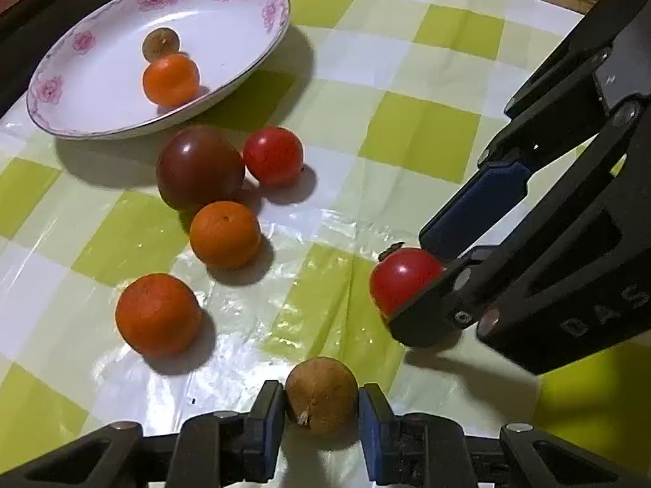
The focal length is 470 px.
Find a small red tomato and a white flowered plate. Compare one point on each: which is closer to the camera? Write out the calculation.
Small red tomato: pixel (273, 151), depth: about 21.0 cm
White flowered plate: pixel (228, 18), depth: about 29.2 cm
Depths: 21.0 < 29.2
Answer: small red tomato
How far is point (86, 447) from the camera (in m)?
0.083
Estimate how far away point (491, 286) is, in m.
0.123
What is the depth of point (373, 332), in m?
0.185
